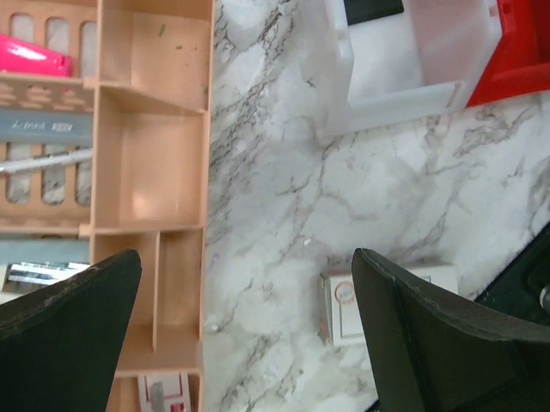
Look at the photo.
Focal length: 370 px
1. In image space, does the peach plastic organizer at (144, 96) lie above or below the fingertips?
Above
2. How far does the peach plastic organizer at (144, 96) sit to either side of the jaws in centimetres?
Left: 6.4 cm
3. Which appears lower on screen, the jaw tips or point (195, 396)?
Point (195, 396)
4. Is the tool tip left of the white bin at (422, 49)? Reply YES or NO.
YES
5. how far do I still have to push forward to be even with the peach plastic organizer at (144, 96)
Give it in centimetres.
11.3 cm
